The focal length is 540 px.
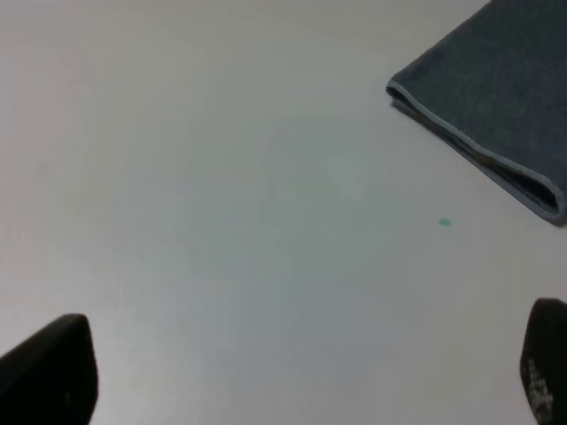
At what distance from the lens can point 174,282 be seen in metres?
0.379

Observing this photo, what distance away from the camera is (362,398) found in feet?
1.126

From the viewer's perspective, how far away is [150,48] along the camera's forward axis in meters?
0.495

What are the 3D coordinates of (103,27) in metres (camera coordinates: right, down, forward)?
(-0.167, -0.171, 0.507)

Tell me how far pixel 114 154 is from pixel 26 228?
8.7 centimetres

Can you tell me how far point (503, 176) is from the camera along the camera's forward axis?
1.407ft

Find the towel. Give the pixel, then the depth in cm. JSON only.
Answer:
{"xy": [496, 80], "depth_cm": 46.4}

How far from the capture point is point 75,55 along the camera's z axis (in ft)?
1.599

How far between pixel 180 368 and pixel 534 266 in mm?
261

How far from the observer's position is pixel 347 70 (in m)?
0.491

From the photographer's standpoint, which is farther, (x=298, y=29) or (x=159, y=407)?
(x=298, y=29)

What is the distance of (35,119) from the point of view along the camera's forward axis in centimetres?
44.8

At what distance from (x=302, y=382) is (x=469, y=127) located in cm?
24.2

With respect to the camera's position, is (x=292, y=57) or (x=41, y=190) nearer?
(x=41, y=190)

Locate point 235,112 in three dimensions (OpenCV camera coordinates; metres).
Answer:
(-0.040, -0.084, 0.461)

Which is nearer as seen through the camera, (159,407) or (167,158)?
(159,407)

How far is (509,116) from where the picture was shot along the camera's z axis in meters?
0.444

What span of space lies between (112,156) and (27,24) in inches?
7.11
